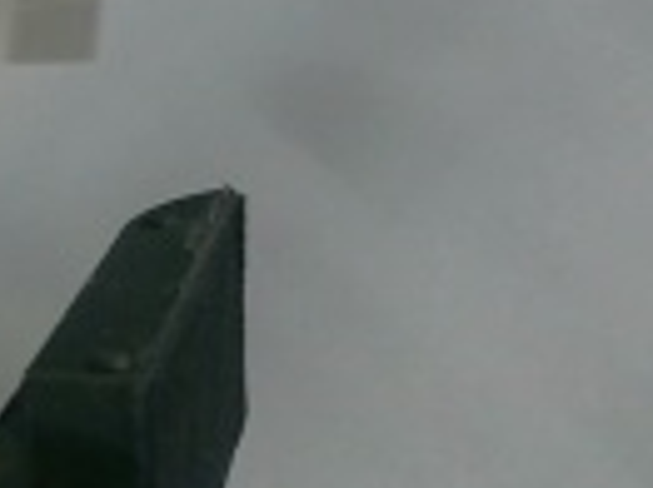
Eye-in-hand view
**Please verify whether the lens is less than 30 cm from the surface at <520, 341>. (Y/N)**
Y

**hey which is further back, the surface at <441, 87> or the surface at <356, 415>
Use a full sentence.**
In terms of distance to the camera, between the surface at <441, 87> and the surface at <356, 415> the larger belongs to the surface at <441, 87>.

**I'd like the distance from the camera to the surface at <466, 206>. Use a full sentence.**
The distance from the camera to the surface at <466, 206> is 24.5 cm.

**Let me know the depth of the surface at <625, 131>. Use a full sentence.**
The surface at <625, 131> lies at roughly 23.0 cm from the camera.

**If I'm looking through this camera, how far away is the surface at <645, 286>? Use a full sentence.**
Along the camera's viewing axis, the surface at <645, 286> is 20.5 cm out.

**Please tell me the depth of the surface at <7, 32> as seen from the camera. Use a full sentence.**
The surface at <7, 32> has a depth from the camera of 20.3 cm.

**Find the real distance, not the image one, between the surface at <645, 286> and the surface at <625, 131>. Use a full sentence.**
Going straight from the surface at <645, 286> to the surface at <625, 131> covers 4.1 cm.

